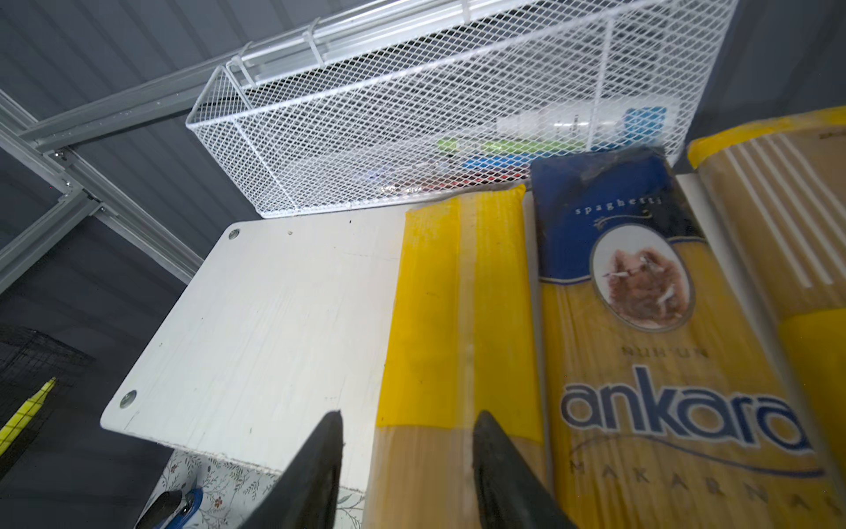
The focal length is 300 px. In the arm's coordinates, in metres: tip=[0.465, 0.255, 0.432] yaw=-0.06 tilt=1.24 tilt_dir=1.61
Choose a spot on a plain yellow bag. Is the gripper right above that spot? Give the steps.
Plain yellow bag: at (457, 298)
Spot straight below the gripper: (434, 458)
Offset right in the image ≈ 0.020 m
Offset up in the image ≈ 0.069 m
Image right, in the arm's axes = (cos(yaw), sin(yaw)) = (cos(-0.06), sin(-0.06)) = (0.998, -0.060)
Image up, in the arm's axes = (-sin(yaw), cos(yaw)) = (0.060, 0.998)
Move = offset right × image right + offset up × image up = 0.020 × (0.998, -0.060) + 0.069 × (0.060, 0.998) = (0.024, 0.068) m
Target = tip + move = (0.465, 0.255) + (0.024, 0.068) = (0.489, 0.323) m
Distance to move = √(0.024² + 0.068²) = 0.072 m
Lined up (within 0.02 m)? 0.072 ≥ 0.02, so no
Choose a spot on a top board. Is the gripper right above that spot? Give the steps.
Top board: at (274, 321)
Spot straight below the gripper: (434, 458)
Offset right in the image ≈ -0.126 m
Offset up in the image ≈ 0.101 m
Image right, in the arm's axes = (cos(yaw), sin(yaw)) = (cos(-0.06), sin(-0.06)) = (0.998, -0.060)
Image up, in the arm's axes = (-sin(yaw), cos(yaw)) = (0.060, 0.998)
Move = offset right × image right + offset up × image up = -0.126 × (0.998, -0.060) + 0.101 × (0.060, 0.998) = (-0.120, 0.108) m
Target = tip + move = (0.465, 0.255) + (-0.120, 0.108) = (0.345, 0.363) m
Distance to move = √((-0.120)² + 0.108²) = 0.161 m
Lined up (within 0.02 m)? 0.161 ≥ 0.02, so no
